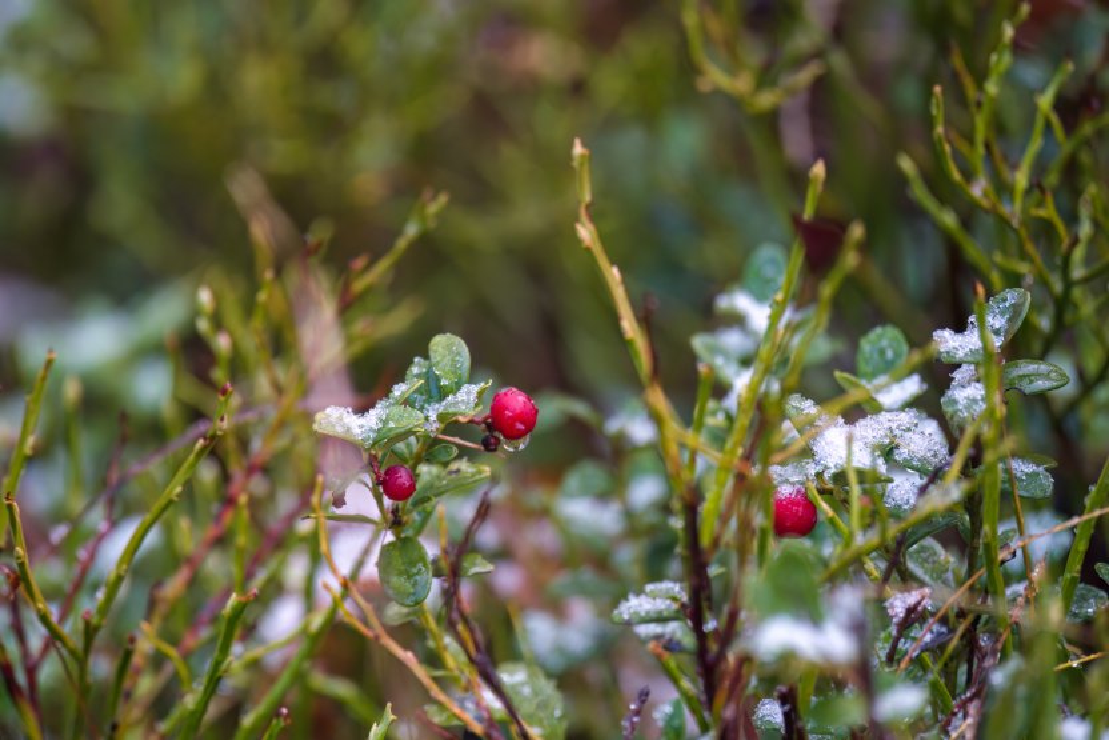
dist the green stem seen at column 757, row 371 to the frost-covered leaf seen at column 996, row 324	0.040 m.
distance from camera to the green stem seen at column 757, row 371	0.235 m.
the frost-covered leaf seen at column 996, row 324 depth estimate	0.242 m.
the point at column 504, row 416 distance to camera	0.242 m.
